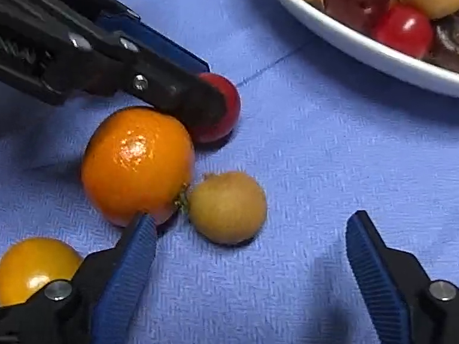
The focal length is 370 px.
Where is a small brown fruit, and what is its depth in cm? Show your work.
Position in the image: (228, 207)
Opposite edges: (188, 214), (267, 204)
Size in pixels = √((267 − 188)² + (214 − 204)²) = 80 px
Physical size ≈ 2.9 cm
Distance from the camera = focal length × physical size / size in pixels = 370 × 2.9 / 80 = 13.4 cm
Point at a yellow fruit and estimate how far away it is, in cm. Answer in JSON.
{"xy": [33, 267], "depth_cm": 9.8}
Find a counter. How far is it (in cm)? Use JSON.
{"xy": [376, 164], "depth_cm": 16.3}
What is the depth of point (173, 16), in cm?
22.7
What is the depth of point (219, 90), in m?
0.15
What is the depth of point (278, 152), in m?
0.17
